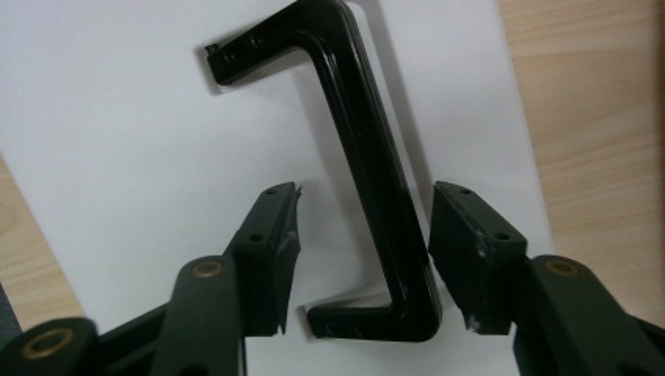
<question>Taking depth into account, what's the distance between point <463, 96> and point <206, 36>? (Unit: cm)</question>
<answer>around 8.2 centimeters</answer>
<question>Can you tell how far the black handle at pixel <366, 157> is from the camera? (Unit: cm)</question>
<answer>around 9.3 centimeters</answer>
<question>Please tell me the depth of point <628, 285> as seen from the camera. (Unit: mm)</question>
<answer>around 144 millimeters</answer>
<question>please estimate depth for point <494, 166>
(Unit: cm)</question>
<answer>around 10.9 centimeters</answer>
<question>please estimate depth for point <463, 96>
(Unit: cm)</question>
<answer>around 10.5 centimeters</answer>
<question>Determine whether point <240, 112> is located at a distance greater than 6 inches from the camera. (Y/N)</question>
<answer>N</answer>
